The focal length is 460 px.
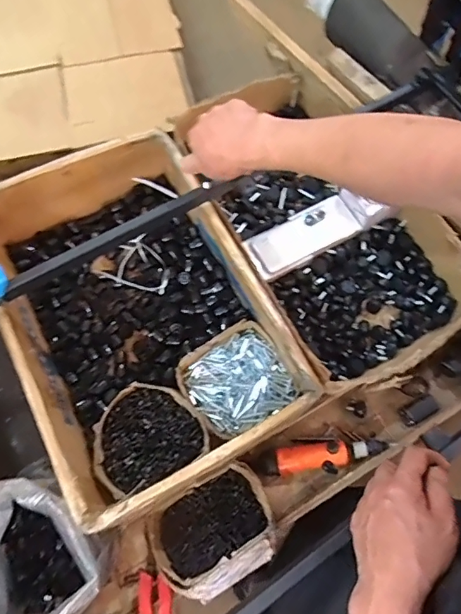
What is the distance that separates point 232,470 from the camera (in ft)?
2.477

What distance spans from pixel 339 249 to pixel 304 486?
0.409 meters

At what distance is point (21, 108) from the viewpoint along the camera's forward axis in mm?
1724

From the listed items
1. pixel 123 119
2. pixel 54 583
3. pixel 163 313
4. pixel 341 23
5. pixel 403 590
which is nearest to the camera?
pixel 403 590

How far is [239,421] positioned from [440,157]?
1.553ft

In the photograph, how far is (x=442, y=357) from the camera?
0.839 metres

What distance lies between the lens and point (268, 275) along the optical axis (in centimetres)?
79.0

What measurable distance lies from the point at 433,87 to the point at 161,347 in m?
0.652

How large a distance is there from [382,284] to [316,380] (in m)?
0.290

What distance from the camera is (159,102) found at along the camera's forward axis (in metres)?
1.722

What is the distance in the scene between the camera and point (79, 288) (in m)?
0.834

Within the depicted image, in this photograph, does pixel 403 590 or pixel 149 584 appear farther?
pixel 149 584

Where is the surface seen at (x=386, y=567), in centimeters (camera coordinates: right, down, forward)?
(13.7, 22.7, 42.2)

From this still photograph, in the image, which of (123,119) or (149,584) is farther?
(123,119)

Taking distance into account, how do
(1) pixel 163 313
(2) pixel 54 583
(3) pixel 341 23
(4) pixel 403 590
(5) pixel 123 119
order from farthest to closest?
1. (5) pixel 123 119
2. (3) pixel 341 23
3. (1) pixel 163 313
4. (2) pixel 54 583
5. (4) pixel 403 590

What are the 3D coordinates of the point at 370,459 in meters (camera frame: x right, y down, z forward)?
(0.225, 0.242, 0.757)

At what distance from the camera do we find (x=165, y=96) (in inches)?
68.34

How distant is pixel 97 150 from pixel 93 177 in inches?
2.02

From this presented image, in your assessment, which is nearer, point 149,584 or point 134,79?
point 149,584

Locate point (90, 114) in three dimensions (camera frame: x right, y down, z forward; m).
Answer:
(-0.533, -0.735, 1.733)

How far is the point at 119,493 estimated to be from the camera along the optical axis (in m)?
0.680

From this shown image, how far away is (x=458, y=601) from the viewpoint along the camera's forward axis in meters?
0.369

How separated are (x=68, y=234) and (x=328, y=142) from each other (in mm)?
576
